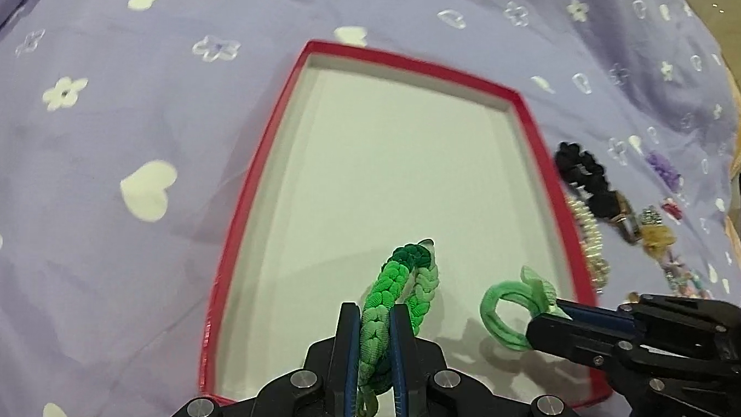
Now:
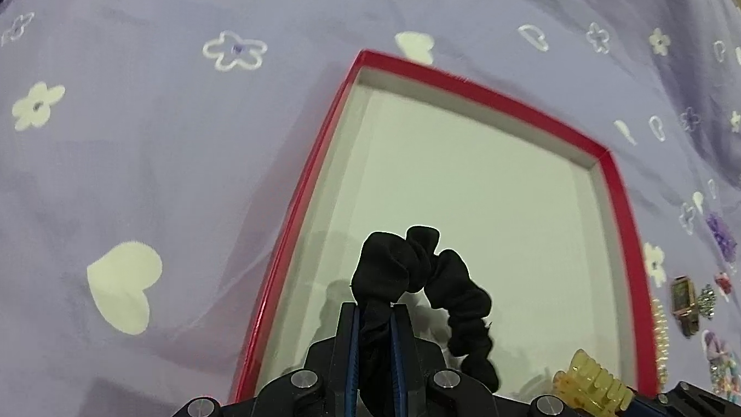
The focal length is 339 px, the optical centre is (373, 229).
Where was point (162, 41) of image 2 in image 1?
[159, 45]
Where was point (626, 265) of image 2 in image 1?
[541, 172]
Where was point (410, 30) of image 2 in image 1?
[347, 25]
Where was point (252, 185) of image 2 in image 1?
[237, 129]
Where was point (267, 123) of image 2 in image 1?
[245, 92]
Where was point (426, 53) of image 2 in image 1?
[360, 41]
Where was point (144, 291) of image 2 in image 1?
[164, 190]
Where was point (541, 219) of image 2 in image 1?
[459, 144]
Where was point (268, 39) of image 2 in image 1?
[239, 39]
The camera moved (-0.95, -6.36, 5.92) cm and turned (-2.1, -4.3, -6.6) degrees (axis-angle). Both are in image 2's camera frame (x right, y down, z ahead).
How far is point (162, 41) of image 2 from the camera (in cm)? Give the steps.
Same point in image 1: (159, 45)
Lens distortion: too large to triangulate
Depth by eye ≈ 16.8 cm
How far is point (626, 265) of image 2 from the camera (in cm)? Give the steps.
Same point in image 1: (541, 172)
Lens distortion: too large to triangulate
Depth by eye ≈ 18.3 cm
